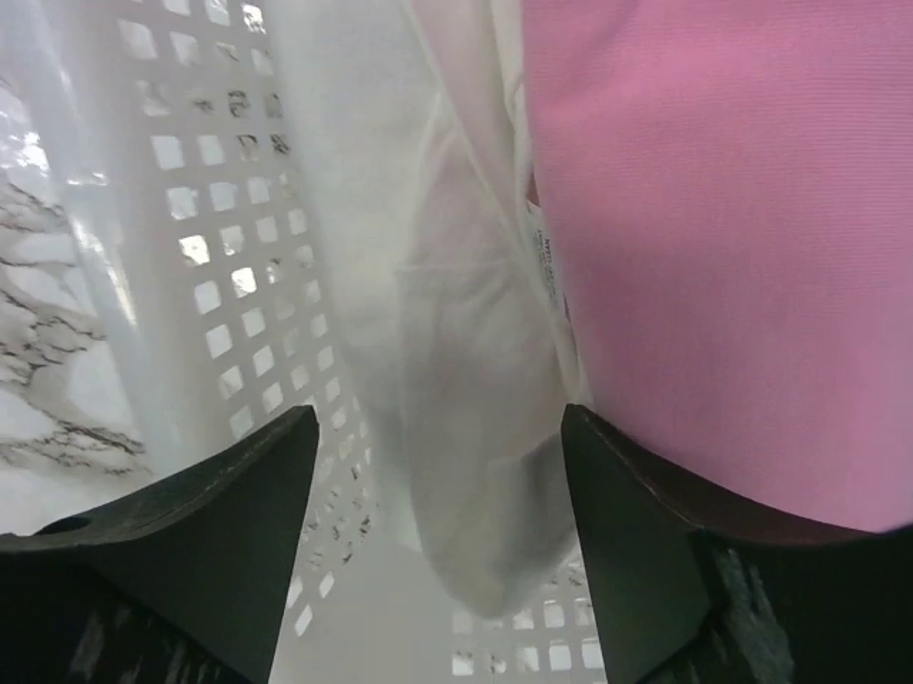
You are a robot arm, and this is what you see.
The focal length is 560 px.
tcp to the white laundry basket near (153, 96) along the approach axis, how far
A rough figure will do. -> 11 cm
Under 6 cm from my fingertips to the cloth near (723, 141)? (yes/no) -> No
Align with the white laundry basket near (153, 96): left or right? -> Left
